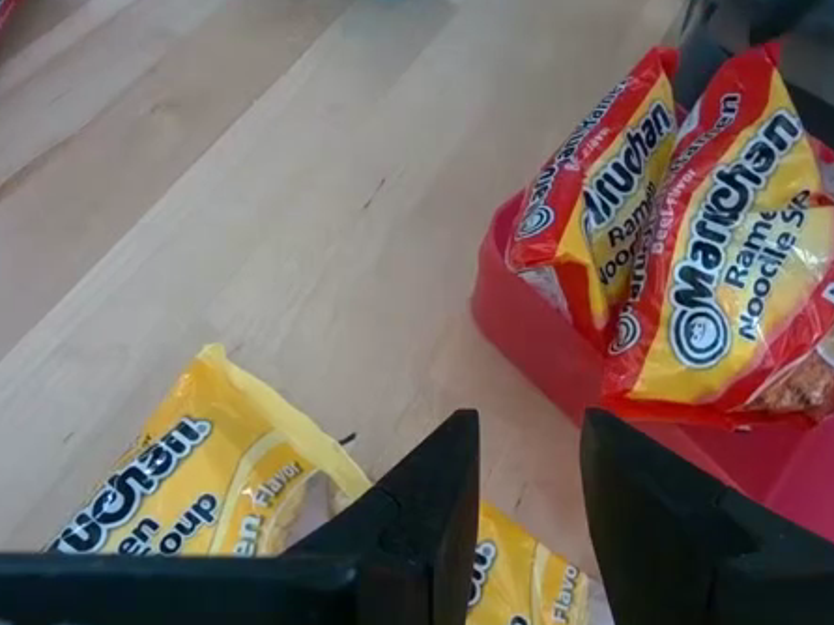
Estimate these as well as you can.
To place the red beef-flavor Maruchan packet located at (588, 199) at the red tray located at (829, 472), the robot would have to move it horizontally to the right in the image.
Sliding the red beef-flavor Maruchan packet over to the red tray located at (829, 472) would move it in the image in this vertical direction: down.
